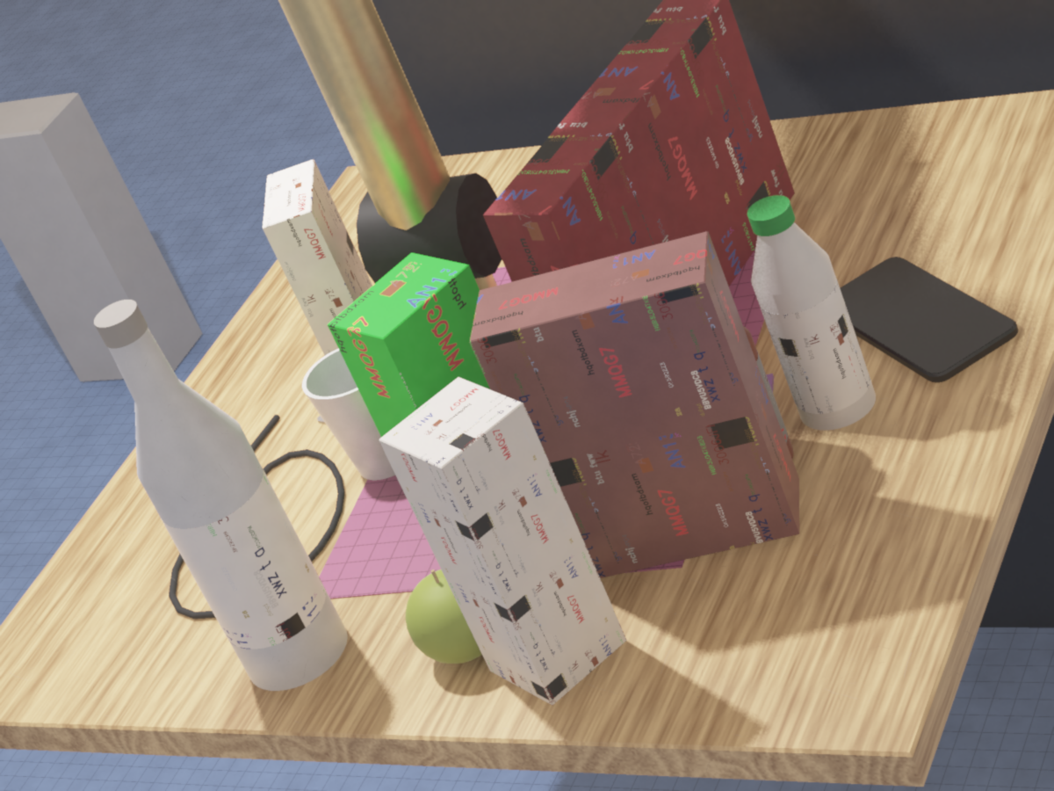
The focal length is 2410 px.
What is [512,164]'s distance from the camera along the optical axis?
219.8 centimetres

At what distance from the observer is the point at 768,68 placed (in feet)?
7.139

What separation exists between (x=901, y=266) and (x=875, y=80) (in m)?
0.371

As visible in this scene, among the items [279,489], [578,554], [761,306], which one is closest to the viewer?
[578,554]

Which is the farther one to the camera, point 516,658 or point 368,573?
point 368,573

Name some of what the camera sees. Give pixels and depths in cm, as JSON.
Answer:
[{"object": "bottle", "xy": [224, 516], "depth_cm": 159.6}]

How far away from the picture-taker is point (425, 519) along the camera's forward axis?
1531 millimetres

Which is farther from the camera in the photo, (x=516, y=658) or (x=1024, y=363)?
(x=1024, y=363)

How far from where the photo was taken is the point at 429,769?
265.2cm

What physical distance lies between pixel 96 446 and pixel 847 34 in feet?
5.559

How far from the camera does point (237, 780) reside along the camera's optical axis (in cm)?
275.5

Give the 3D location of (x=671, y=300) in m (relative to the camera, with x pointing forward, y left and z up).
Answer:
(1.513, -0.091, 0.060)

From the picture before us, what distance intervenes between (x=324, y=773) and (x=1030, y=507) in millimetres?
855

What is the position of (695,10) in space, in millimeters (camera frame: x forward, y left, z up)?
(1870, -131, 299)

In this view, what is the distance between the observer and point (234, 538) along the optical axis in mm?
1606

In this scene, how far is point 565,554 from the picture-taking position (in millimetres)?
1536

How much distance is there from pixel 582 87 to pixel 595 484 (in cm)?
75.2

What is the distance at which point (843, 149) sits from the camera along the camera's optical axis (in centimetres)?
200.8
